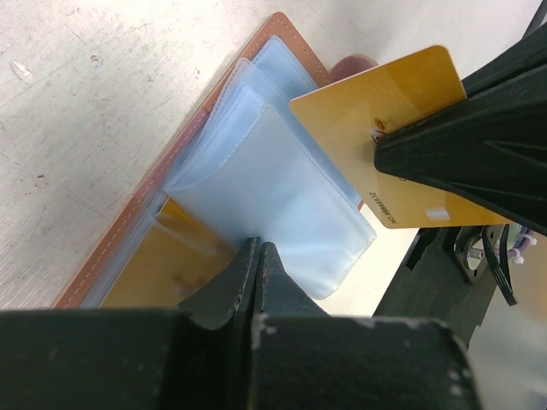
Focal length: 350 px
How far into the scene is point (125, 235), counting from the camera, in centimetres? 12.4 centimeters
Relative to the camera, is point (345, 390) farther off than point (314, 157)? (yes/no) no
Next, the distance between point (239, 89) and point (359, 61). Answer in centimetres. 7.6 centimeters
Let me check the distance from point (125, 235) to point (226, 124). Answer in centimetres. 5.7 centimeters
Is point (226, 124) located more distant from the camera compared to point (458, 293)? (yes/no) no
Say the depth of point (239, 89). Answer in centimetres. 14.0 centimeters
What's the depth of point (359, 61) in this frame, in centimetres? 18.0 centimeters
